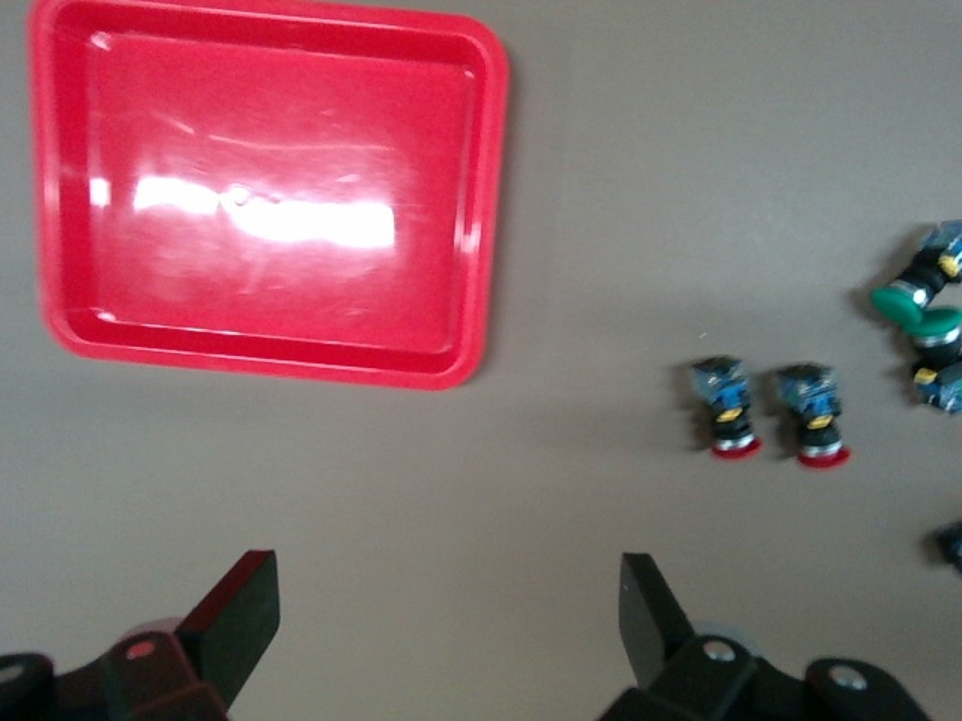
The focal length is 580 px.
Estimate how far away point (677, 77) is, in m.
0.429
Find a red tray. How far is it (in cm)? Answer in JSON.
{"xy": [268, 173], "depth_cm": 44.2}
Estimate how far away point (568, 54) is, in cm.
42.7
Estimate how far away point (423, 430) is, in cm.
47.9
